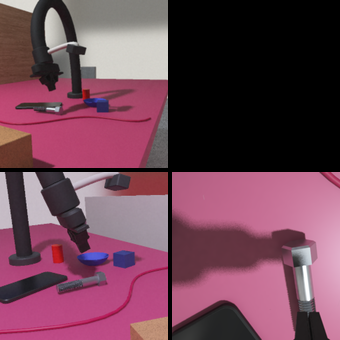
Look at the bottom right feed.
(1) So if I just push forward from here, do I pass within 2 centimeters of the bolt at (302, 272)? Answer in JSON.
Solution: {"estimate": true}
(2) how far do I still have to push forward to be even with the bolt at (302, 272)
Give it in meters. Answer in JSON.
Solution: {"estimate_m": 0.054}
